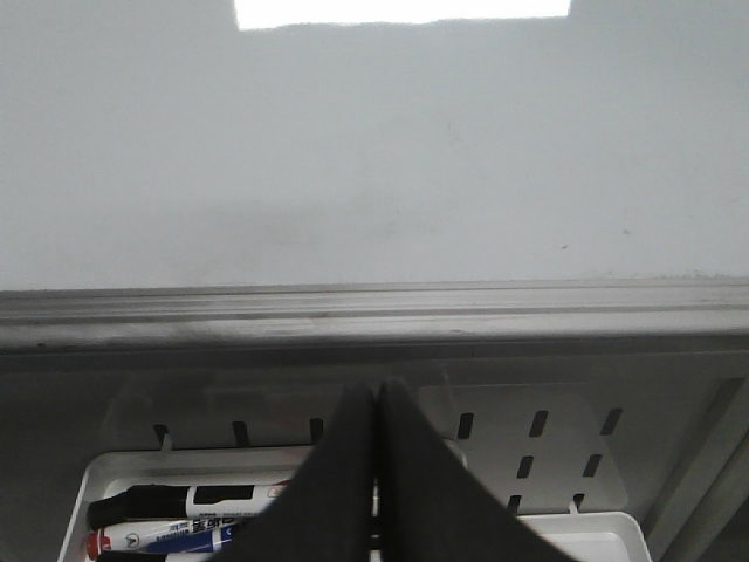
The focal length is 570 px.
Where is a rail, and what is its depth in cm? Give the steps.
Pixel: (376, 307)
Endpoints: (373, 285), (374, 339)
Span in pixels = √((374 − 373)² + (339 − 285)²) = 54 px
Real span ≈ 1.9 cm
Distance = focal length × real span / span in pixels = 570 × 1.9 / 54 = 20.1 cm
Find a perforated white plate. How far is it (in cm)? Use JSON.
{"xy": [563, 439], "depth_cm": 31.7}
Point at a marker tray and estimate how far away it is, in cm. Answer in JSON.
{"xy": [105, 480], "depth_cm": 30.6}
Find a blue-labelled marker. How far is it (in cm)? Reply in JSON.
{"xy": [178, 542], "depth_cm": 28.0}
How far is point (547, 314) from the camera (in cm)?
19.8
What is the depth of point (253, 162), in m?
0.203
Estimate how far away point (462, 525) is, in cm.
6.7
